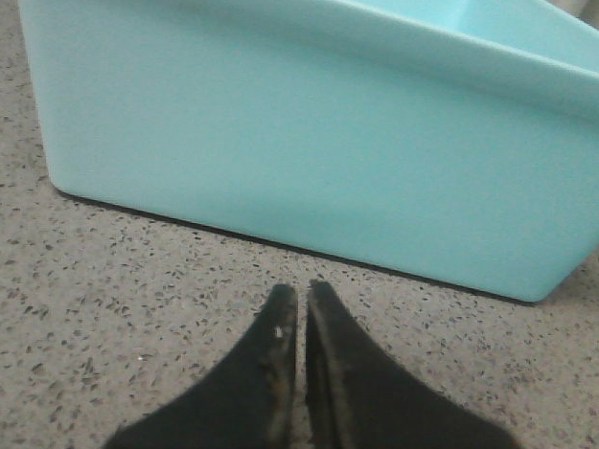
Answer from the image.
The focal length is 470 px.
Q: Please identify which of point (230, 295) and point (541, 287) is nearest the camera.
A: point (230, 295)
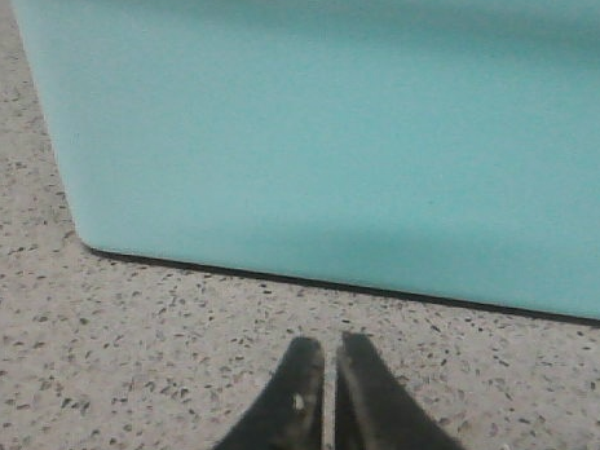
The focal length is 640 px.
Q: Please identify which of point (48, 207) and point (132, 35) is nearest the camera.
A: point (132, 35)
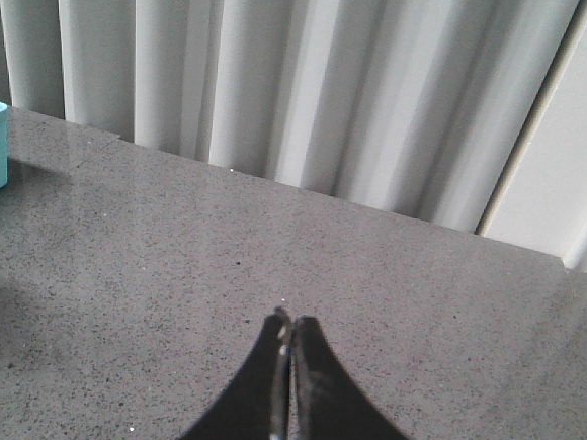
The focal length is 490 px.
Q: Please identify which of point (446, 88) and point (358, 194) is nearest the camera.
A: point (446, 88)
